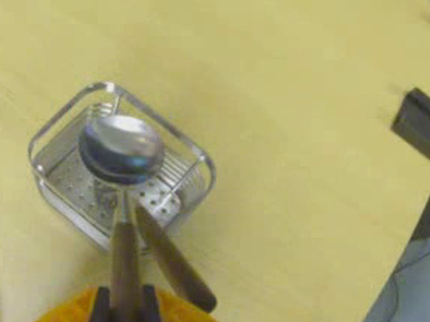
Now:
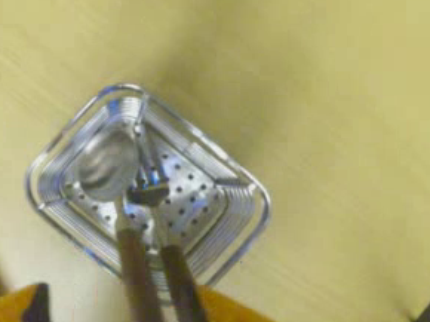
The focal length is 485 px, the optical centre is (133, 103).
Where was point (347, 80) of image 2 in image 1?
[279, 117]
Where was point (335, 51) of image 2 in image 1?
[268, 94]
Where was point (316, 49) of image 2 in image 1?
[252, 93]
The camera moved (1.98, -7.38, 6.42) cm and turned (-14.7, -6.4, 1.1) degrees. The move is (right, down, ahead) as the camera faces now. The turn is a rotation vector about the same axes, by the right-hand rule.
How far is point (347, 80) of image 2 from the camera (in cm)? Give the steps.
Same point in image 1: (279, 117)
Lens distortion: too large to triangulate
Depth by eye ≈ 32.2 cm
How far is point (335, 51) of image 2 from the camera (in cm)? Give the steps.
Same point in image 1: (268, 94)
Lens distortion: too large to triangulate
Depth by eye ≈ 32.7 cm
